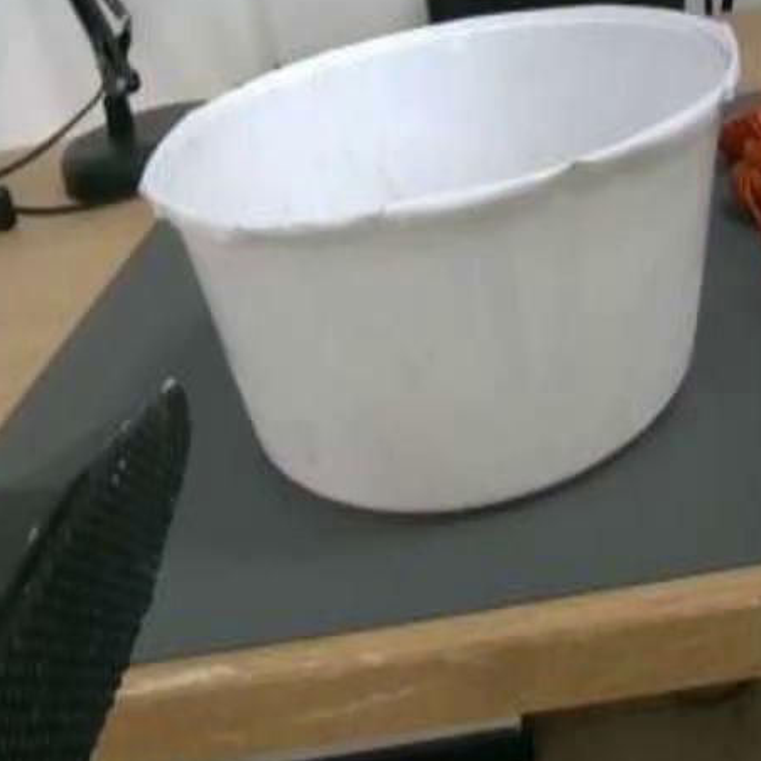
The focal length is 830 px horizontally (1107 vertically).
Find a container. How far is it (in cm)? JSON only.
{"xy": [446, 220], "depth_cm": 23.1}
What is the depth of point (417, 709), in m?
0.247
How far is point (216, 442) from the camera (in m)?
0.336
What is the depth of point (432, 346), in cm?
24.8
